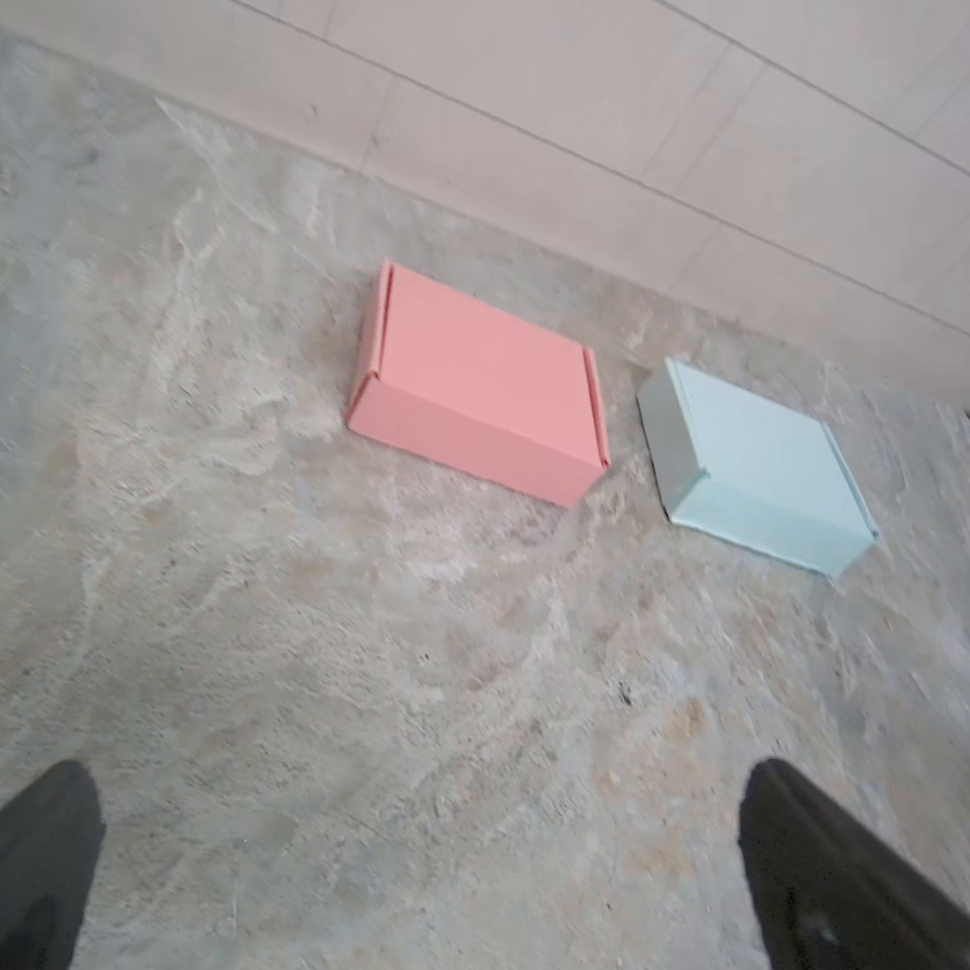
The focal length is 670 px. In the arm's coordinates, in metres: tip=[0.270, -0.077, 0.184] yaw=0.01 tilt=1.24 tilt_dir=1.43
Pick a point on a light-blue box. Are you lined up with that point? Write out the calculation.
Light-blue box: pixel (754, 477)
Where the gripper would land if lowered straight down: (191, 960)
Offset right in the image ~ 0.310 m
Offset up in the image ~ 0.242 m
Image right, in the arm's axes = (cos(yaw), sin(yaw)) = (cos(0.01), sin(0.01)) = (1.000, 0.010)
Image up, in the arm's axes = (-sin(yaw), cos(yaw)) = (-0.010, 1.000)
Move = offset right * image right + offset up * image up = 0.310 * (1.000, 0.010) + 0.242 * (-0.010, 1.000) = (0.308, 0.245) m
New position = tip + move = (0.270, -0.077) + (0.308, 0.245) = (0.578, 0.168) m
Length of the move = sqrt(0.308**2 + 0.245**2) = 0.394 m
Lined up (within 0.02 m)? 0.394 >= 0.02, so no
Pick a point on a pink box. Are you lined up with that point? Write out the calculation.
Pink box: pixel (473, 385)
Where the gripper would land if lowered straight down: (191, 960)
Offset right in the image ~ 0.101 m
Offset up in the image ~ 0.245 m
Image right, in the arm's axes = (cos(yaw), sin(yaw)) = (cos(0.01), sin(0.01)) = (1.000, 0.010)
Image up, in the arm's axes = (-sin(yaw), cos(yaw)) = (-0.010, 1.000)
Move = offset right * image right + offset up * image up = 0.101 * (1.000, 0.010) + 0.245 * (-0.010, 1.000) = (0.099, 0.246) m
New position = tip + move = (0.270, -0.077) + (0.099, 0.246) = (0.369, 0.169) m
Length of the move = sqrt(0.099**2 + 0.246**2) = 0.265 m
Lined up (within 0.02 m)? 0.265 >= 0.02, so no
